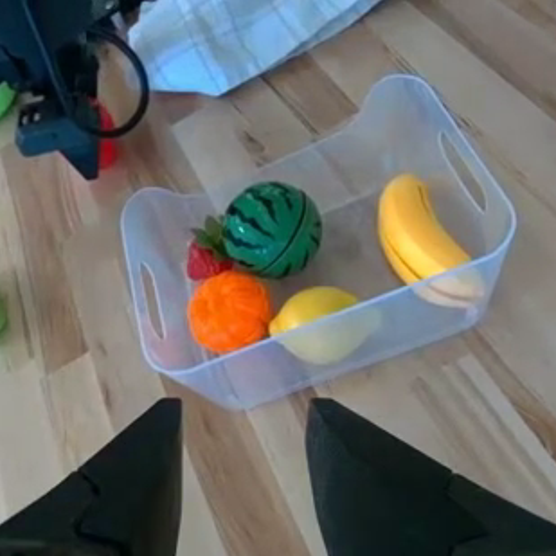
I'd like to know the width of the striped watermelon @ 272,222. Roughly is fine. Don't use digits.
six centimetres
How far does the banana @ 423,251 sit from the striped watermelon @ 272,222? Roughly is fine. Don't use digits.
nine centimetres
